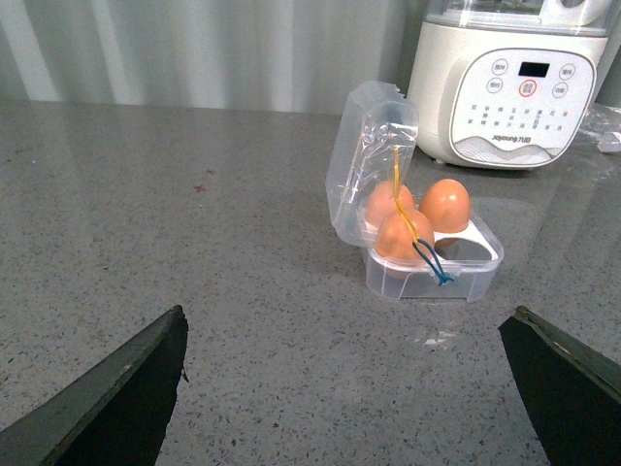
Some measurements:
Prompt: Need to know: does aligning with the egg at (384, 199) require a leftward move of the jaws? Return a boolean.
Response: False

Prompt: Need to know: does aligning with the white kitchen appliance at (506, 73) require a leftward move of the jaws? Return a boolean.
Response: False

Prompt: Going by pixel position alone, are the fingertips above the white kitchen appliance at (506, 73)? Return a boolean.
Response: False

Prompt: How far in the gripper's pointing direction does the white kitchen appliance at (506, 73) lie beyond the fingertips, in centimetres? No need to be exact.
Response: ~38 cm

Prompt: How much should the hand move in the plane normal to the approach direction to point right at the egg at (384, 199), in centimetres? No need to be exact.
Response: Right by 4 cm, then down by 4 cm

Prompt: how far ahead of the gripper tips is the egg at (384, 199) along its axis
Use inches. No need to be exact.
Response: ~6 in

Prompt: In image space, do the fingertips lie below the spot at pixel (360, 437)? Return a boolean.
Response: False

